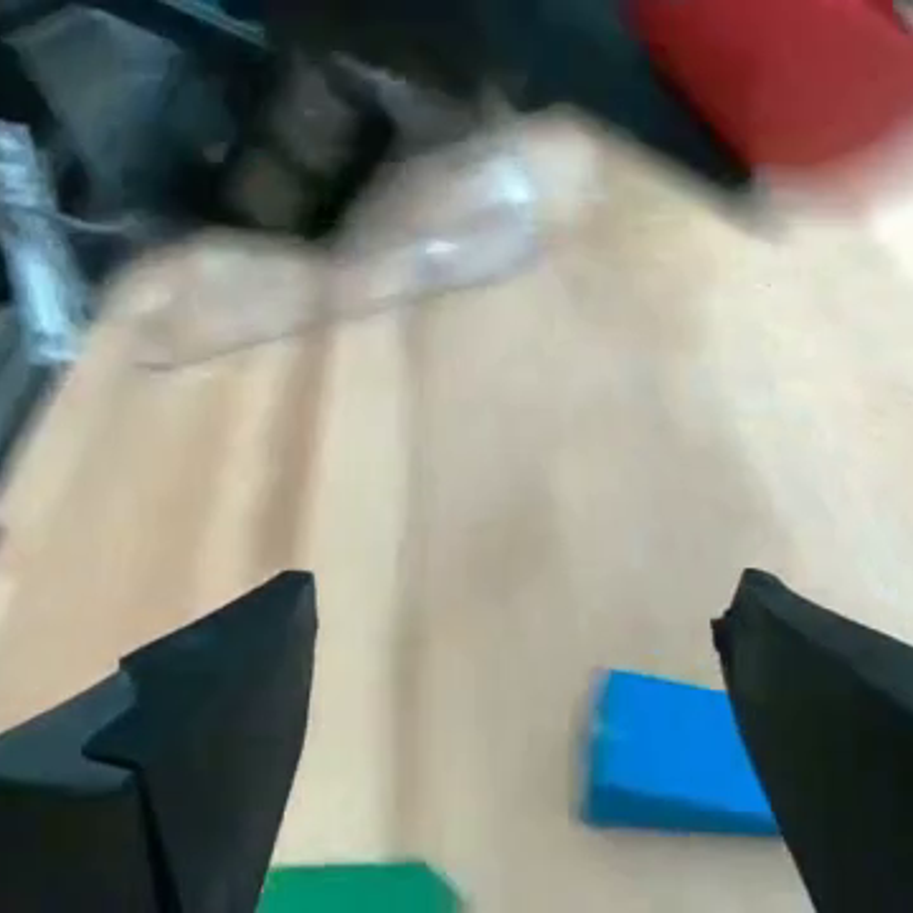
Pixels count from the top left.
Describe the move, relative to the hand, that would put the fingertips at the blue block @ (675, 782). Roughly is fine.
right 4 centimetres, down 8 centimetres, forward 5 centimetres
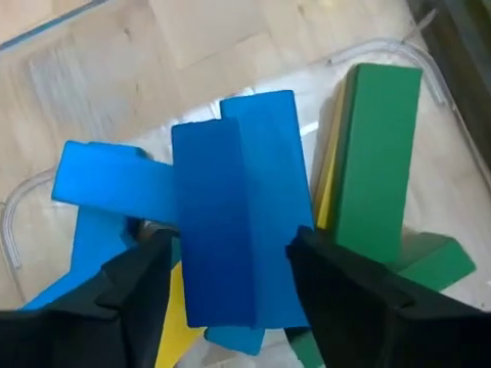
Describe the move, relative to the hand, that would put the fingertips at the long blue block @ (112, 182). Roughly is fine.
left 5 centimetres, up 1 centimetre, forward 3 centimetres
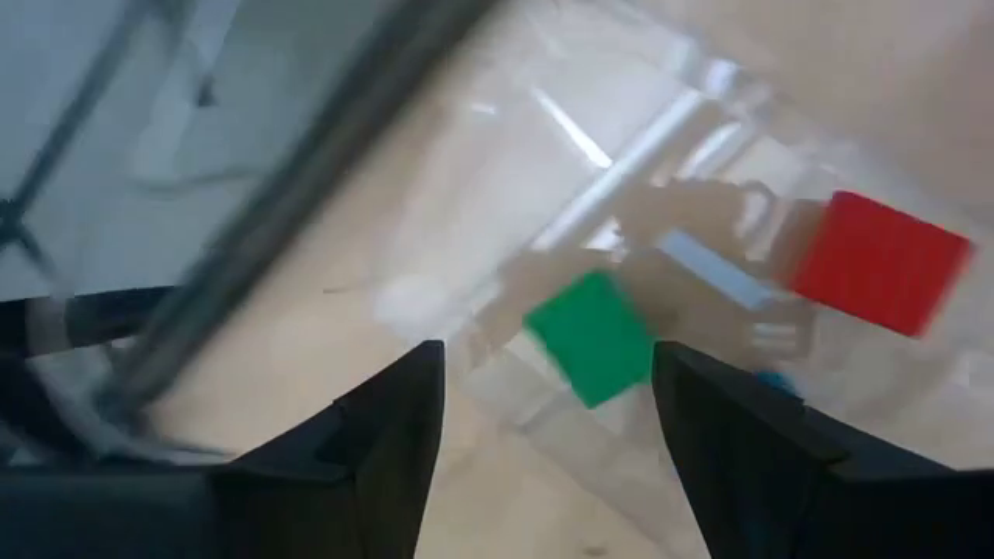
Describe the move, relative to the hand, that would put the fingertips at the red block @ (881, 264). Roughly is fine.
right 9 centimetres, up 2 centimetres, forward 3 centimetres
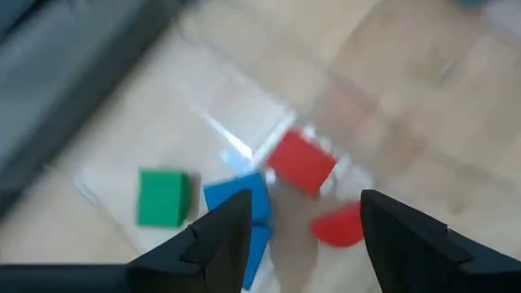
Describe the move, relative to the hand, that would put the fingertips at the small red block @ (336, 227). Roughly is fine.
right 2 centimetres, down 5 centimetres, forward 6 centimetres
